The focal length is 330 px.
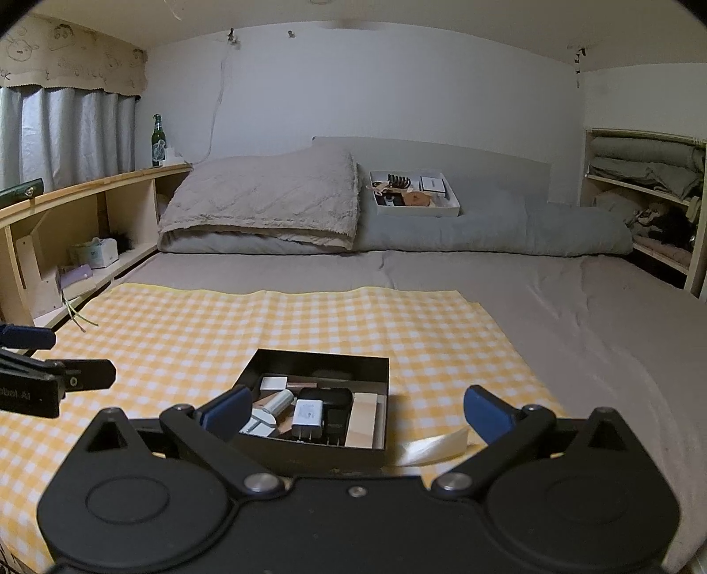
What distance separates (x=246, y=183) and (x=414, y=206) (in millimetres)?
582

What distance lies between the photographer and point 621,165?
1038 millimetres

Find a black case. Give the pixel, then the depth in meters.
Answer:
(327, 397), 0.434 meters

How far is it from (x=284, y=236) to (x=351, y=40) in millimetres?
920

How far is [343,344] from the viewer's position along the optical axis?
59.9 cm

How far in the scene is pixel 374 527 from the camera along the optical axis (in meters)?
0.05

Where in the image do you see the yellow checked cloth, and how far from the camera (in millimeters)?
(177, 335), 596 millimeters

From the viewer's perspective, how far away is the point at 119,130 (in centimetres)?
103.5

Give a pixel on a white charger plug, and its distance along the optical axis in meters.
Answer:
(308, 415), 0.375 meters

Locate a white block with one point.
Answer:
(274, 382)

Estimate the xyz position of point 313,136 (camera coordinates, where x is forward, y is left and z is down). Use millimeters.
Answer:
(1246, 192, -708)

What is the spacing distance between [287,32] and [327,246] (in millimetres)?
1005

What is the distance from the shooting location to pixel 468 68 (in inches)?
43.80

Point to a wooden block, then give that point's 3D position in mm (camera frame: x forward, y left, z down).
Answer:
(363, 419), at (407, -5, 147)

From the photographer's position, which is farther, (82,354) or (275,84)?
(275,84)

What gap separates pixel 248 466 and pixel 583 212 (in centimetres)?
155.6

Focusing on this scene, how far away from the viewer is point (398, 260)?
1.04 m

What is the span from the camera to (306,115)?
120.5cm

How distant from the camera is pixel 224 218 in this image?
99.1cm

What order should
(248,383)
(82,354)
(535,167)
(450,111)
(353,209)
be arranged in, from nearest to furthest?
1. (248,383)
2. (82,354)
3. (353,209)
4. (450,111)
5. (535,167)

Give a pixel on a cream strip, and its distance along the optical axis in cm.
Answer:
[433,446], 35.6 cm

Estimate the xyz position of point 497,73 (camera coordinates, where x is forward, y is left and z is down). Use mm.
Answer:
(1116, -626, -1044)

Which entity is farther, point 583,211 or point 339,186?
point 583,211
